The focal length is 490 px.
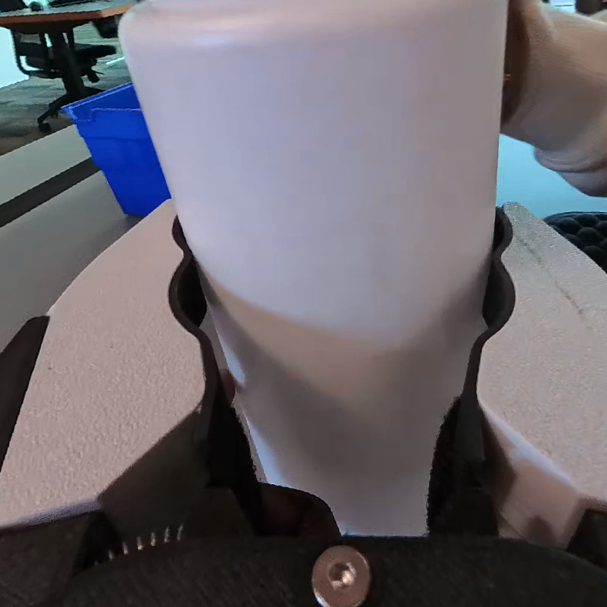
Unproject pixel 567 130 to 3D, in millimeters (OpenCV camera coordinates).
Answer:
(138, -91, 232)

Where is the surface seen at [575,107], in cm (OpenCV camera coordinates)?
(13.7, -9.9, 22.2)

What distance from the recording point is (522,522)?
0.071 meters

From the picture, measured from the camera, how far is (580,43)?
209 mm

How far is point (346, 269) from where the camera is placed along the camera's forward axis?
84 millimetres

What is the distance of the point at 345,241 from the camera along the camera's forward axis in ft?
0.264

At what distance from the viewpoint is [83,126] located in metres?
0.394

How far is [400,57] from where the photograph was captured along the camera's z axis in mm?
63

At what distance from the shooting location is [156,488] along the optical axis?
71 millimetres

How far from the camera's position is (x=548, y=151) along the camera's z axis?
0.251 metres

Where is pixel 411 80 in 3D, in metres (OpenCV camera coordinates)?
(0.016, -0.032, 0.065)

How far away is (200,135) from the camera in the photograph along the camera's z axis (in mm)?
75

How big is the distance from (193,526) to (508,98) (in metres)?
0.236
